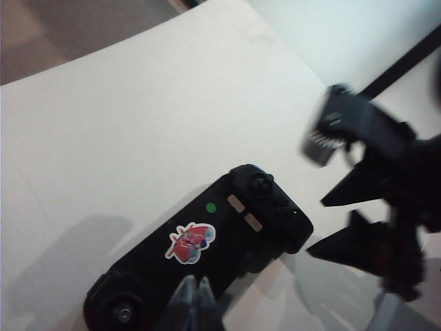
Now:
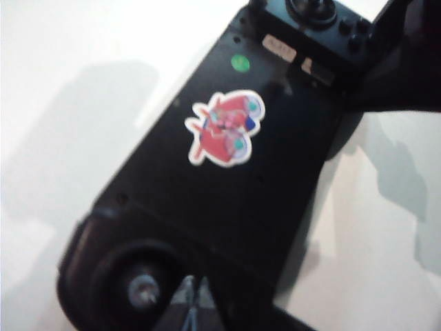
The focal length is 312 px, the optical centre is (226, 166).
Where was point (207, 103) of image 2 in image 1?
[184, 227]
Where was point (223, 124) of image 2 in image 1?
[189, 240]
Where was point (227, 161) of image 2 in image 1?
[184, 262]
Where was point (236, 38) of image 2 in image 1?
[213, 192]
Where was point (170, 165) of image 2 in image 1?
[154, 256]
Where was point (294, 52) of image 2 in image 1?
[243, 207]
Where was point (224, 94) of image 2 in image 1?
[196, 223]
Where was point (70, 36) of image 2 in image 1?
[128, 169]
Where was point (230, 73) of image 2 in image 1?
[203, 212]
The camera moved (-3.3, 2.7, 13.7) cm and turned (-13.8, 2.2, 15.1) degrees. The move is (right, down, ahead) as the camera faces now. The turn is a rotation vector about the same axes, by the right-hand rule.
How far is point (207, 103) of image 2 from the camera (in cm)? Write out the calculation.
In image 1: (184, 227)
Lens distortion: small
With the camera's turn undone = (184, 227) rotated by (13.8, -2.2, -15.1) degrees = (180, 162)
Shift in y = 162 − 103 = 59 px
Pixels from centre = 162 − 166 = -4 px
Depth = (focal length × move down − pixels from centre × move ahead) / shift = (312 × 2.7 − (-4) × 13.7) / 59 = (842.4 − (-54.8)) / 59 = 897.2 / 59 = 15.2 cm
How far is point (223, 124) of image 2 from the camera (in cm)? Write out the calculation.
In image 1: (189, 240)
Lens distortion: small
With the camera's turn undone = (189, 240) rotated by (13.8, -2.2, -15.1) degrees = (189, 173)
Shift in y = 173 − 124 = 49 px
Pixels from centre = 173 − 166 = 7 px
Depth = (focal length × move down − pixels from centre × move ahead) / shift = (312 × 2.7 − 7 × 13.7) / 49 = (842.4 − 95.9) / 49 = 746.5 / 49 = 15.2 cm
